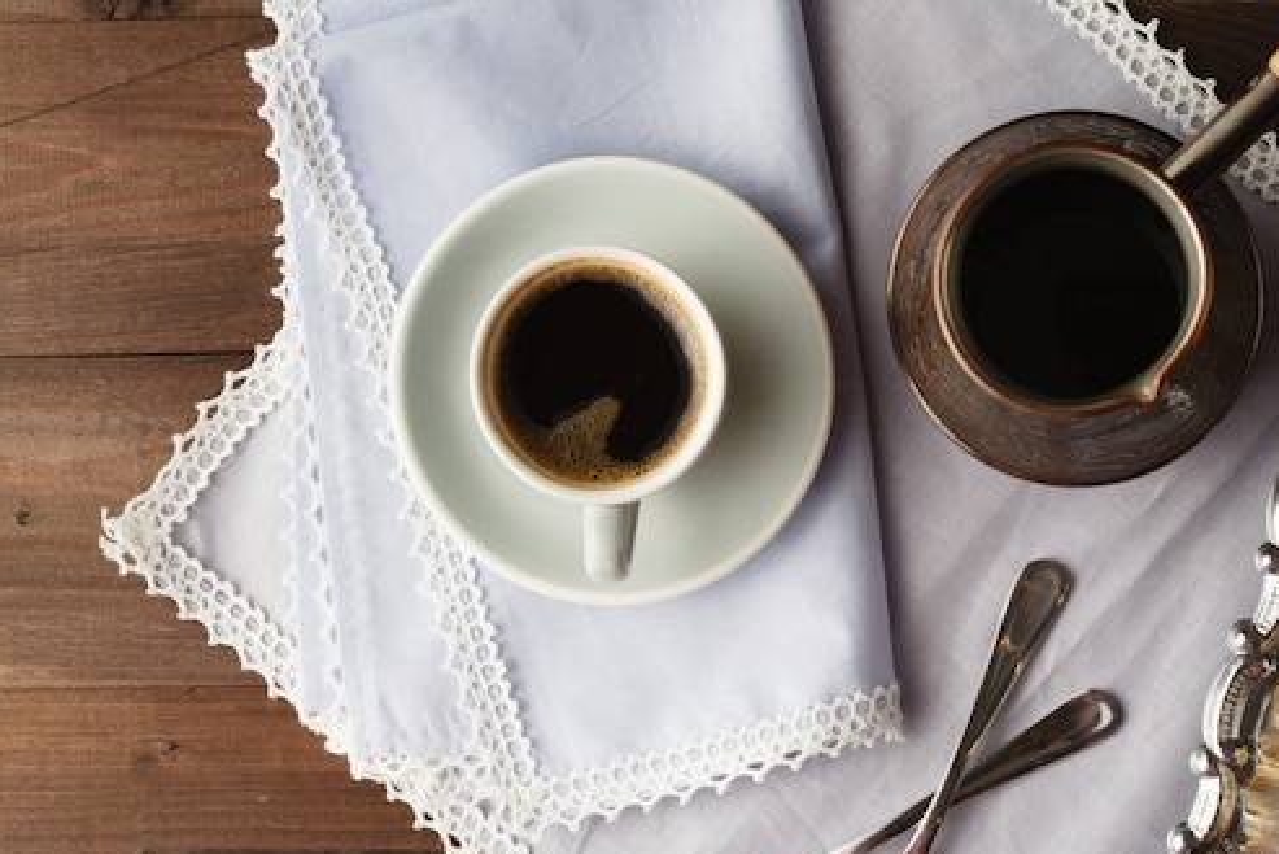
> What is the distance between the camera and the spot at (x=681, y=632)? A rough figure will do.
28 in
> Find the distance between the spot at (x=149, y=320) and the camera. A rough figure will do.
29 in
> For this image, determine the depth of the white coffee cup at (x=597, y=388). A rough figure will do.
27 in
> What distance is the white saucer at (x=753, y=398) from the camera at? A rough figure will do.
27 in
